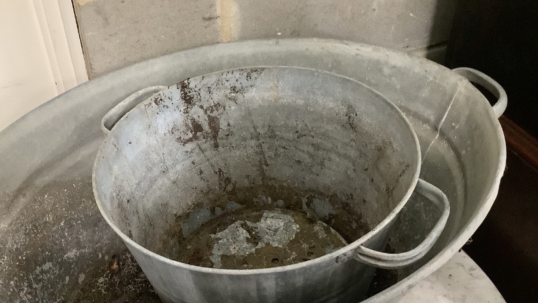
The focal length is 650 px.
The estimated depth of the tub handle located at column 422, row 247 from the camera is 0.624 m.
